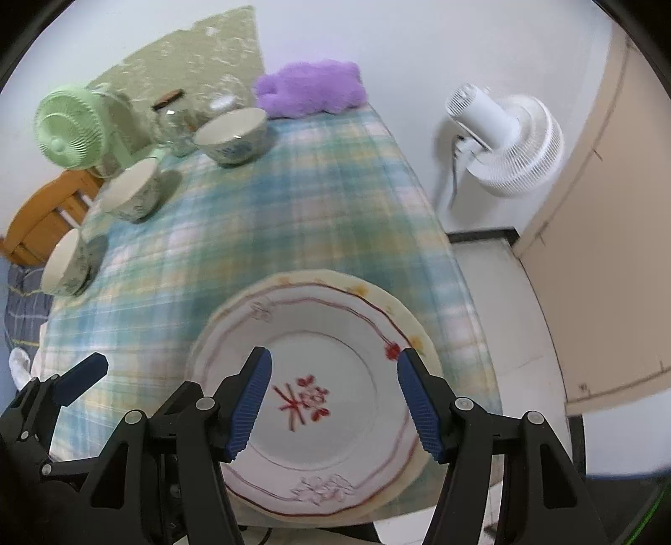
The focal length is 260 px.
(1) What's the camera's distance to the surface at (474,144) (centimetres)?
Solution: 45.4 centimetres
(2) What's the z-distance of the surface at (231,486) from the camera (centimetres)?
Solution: 13.5 centimetres
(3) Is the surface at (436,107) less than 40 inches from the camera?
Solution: Yes
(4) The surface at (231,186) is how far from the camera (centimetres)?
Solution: 34.8 centimetres
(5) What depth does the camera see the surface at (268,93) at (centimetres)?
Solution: 40.6 centimetres
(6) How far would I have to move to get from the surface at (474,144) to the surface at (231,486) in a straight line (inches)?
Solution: 26.9 inches
